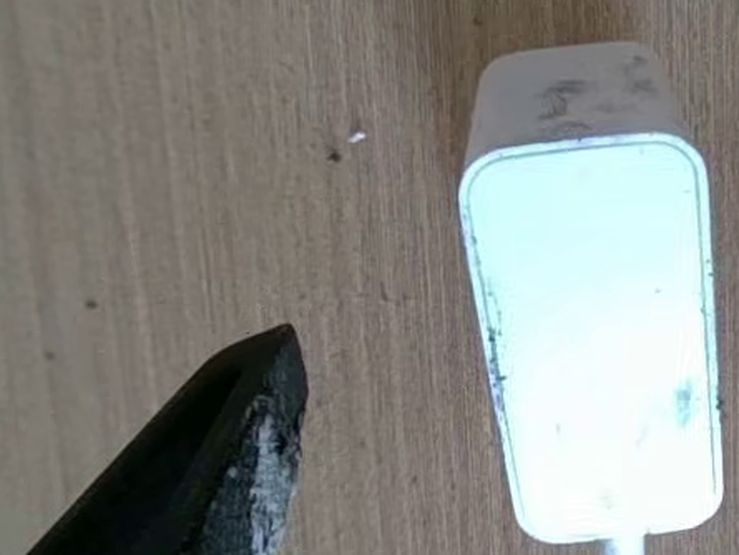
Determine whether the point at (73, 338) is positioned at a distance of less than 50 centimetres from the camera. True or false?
True.
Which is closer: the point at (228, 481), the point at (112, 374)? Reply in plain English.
the point at (228, 481)
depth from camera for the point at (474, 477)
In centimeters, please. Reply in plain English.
About 19.9 centimetres from the camera.
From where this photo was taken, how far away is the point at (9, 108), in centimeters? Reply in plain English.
Looks like 20.7 centimetres.
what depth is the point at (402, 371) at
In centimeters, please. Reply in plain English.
19.9 centimetres or so.
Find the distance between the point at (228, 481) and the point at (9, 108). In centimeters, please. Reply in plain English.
Roughly 12.8 centimetres.
